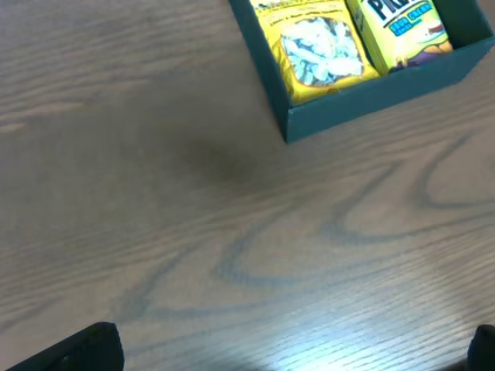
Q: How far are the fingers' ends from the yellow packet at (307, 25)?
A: Roughly 35.4cm.
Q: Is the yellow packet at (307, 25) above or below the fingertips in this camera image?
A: Above.
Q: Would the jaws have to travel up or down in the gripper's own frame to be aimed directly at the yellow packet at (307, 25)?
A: Up.
